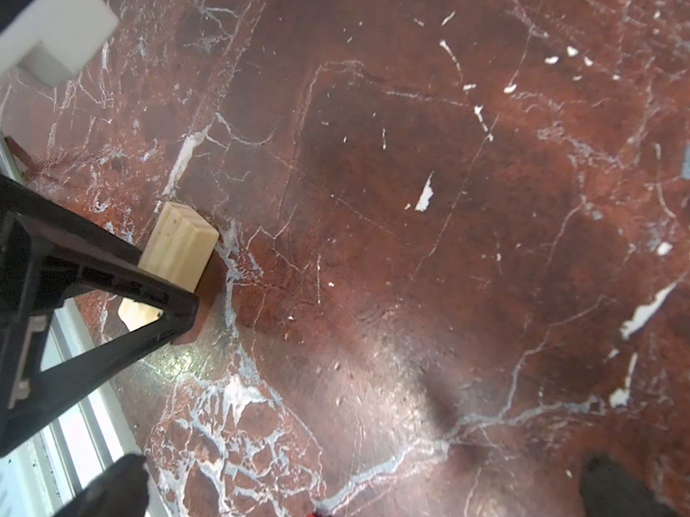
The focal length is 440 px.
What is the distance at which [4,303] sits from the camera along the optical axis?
13.0 centimetres

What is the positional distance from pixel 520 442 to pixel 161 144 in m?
0.223

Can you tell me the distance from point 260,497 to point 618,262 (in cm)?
15.6

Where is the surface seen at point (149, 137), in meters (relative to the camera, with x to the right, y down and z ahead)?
(-0.113, -0.067, 0.254)

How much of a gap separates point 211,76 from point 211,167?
1.88 inches

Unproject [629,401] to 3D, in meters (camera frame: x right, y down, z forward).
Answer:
(0.078, 0.036, 0.119)

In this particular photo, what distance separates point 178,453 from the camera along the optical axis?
0.699ft

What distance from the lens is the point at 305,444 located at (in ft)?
0.576

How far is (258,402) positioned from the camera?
0.624ft

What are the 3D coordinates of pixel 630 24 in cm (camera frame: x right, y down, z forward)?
(8.7, -6.7, 12.5)

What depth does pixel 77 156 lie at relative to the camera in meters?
0.296

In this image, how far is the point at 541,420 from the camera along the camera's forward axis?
13.1 centimetres

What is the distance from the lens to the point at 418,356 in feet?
0.503

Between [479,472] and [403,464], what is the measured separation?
1.03 inches

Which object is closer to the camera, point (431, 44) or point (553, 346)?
point (553, 346)

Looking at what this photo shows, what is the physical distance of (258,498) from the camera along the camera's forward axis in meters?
0.185

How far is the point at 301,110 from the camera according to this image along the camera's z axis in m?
0.193

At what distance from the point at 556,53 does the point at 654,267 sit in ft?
0.229

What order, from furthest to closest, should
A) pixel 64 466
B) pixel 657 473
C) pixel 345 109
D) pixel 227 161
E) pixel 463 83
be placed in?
1. pixel 64 466
2. pixel 227 161
3. pixel 345 109
4. pixel 463 83
5. pixel 657 473

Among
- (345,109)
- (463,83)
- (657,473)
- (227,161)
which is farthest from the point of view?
(227,161)

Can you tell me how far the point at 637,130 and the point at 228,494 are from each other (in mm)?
199

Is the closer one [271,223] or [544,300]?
[544,300]

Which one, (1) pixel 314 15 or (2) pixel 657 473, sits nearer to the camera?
(2) pixel 657 473
